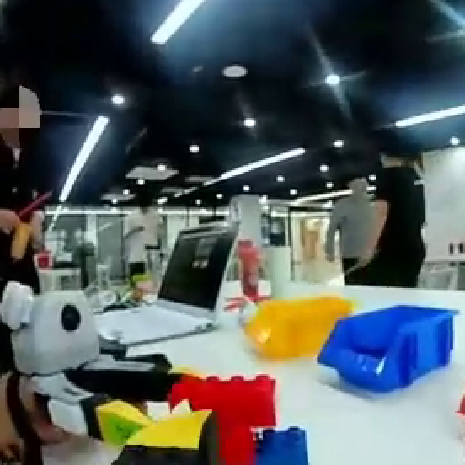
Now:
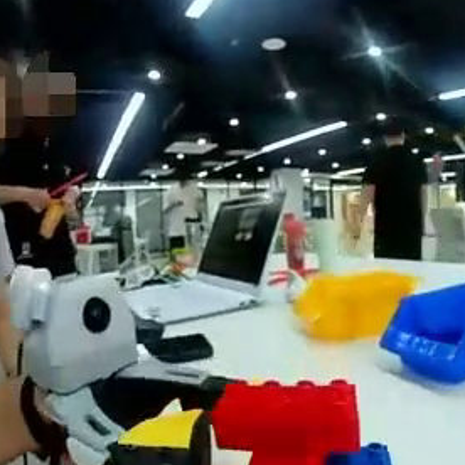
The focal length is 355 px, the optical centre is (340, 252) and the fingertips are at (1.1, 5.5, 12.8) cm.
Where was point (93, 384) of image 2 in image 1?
[66, 371]
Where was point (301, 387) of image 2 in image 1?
[233, 380]
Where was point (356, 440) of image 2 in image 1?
[273, 420]
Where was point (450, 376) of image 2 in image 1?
[380, 386]
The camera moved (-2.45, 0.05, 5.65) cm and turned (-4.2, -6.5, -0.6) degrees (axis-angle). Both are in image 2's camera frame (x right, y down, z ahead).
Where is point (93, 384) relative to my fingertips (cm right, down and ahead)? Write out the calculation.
Same point in image 1: (66, 371)
Lens distortion: too large to triangulate
Depth by eye: about 16.8 cm
Right of the camera: about -15.2 cm
Down from the camera: about 8.2 cm
From the fingertips = (right, down, depth) - fingertips = (-15.2, 8.2, 16.8) - (1.1, 5.5, 12.8) = (-16.3, 2.7, 4.0) cm
Between the fingers? no
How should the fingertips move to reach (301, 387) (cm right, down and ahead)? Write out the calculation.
Same point in image 1: (233, 380)
Lens distortion: too large to triangulate
Depth by eye: about 15.9 cm
Right of the camera: about -1.9 cm
Down from the camera: about 6.4 cm
From the fingertips = (right, down, depth) - fingertips = (-1.9, 6.4, 15.9) - (1.1, 5.5, 12.8) = (-3.0, 0.9, 3.1) cm
Between the fingers? no
